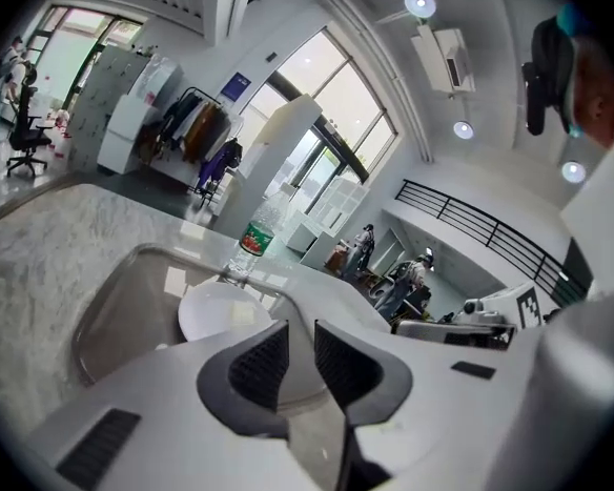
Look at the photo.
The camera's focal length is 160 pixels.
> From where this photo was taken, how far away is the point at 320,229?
about 2.82 m
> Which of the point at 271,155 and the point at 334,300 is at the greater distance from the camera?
the point at 271,155
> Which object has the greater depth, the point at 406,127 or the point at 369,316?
the point at 406,127
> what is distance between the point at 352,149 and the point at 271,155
about 3.07 m
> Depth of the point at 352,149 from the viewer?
about 3.60 m
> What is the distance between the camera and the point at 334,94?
about 2.67 m
